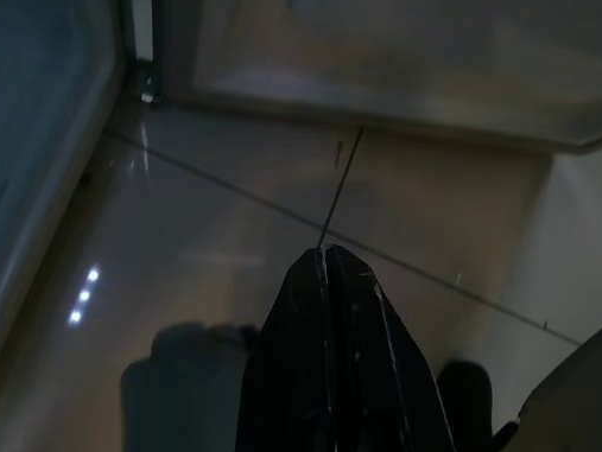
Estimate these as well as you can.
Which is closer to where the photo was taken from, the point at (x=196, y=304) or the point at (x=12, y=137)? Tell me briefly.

The point at (x=12, y=137) is closer.

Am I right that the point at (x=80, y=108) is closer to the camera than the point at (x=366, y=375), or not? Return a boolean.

False

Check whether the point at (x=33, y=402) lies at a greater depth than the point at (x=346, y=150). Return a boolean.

False

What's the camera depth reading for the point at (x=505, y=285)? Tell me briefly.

The depth is 624 millimeters.

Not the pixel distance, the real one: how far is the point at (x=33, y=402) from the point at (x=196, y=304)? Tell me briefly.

Roughly 180 millimeters.

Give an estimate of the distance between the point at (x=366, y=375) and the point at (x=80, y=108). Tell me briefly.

That's roughly 452 millimeters.

